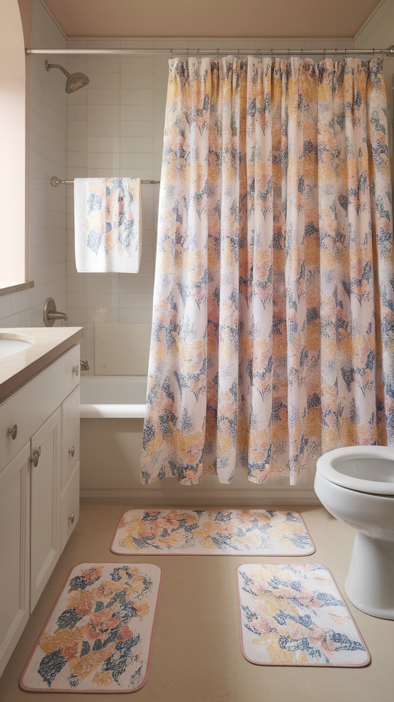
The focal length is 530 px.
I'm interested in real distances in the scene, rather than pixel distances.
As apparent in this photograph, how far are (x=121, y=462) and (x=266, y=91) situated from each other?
1768 millimetres

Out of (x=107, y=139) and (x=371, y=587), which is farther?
(x=107, y=139)

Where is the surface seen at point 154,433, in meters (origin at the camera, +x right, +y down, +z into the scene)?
(-0.19, 0.37, 2.41)

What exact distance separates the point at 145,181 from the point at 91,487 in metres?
1.62

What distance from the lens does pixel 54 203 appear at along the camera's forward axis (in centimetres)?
299

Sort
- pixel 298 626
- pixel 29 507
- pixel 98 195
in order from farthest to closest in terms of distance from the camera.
pixel 98 195 → pixel 298 626 → pixel 29 507

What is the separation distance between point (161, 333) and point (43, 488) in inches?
38.2

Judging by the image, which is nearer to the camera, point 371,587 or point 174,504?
point 371,587

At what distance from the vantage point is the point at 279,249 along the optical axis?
2424 millimetres

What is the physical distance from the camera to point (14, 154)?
2.44 m

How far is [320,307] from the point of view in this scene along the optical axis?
2389 mm

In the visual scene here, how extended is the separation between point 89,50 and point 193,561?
2183 mm

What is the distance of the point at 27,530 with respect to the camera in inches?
56.6

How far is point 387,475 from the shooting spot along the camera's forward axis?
6.37 feet

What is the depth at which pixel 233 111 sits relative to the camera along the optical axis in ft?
7.59

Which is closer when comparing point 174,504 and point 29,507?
point 29,507

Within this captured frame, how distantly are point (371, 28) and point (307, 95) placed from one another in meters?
0.84

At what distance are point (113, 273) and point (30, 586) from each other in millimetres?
2131

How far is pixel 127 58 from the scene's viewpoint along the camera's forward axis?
3.16 m

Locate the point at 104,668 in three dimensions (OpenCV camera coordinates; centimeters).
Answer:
(-26, 90, 151)

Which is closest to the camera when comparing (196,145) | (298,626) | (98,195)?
(298,626)

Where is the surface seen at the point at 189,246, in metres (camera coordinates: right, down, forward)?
(-0.03, -0.45, 2.31)

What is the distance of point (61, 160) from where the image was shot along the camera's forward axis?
3.11 metres
